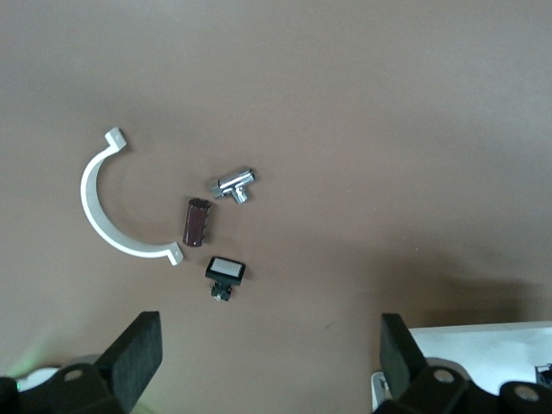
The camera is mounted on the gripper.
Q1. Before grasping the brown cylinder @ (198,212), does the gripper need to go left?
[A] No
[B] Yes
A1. [B]

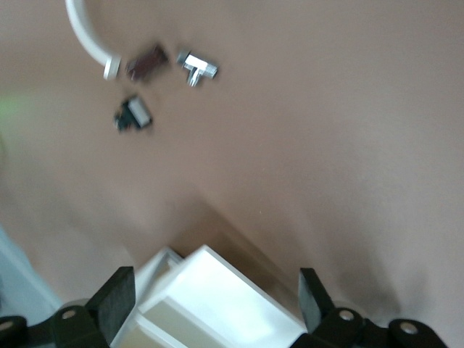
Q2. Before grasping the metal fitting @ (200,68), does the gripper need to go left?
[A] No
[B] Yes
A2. [B]

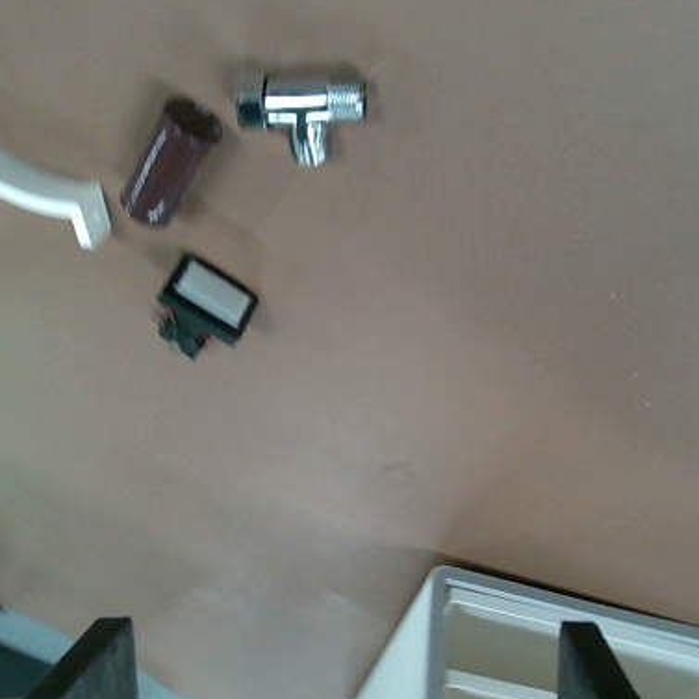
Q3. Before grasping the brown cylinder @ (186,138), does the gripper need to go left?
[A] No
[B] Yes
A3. [B]

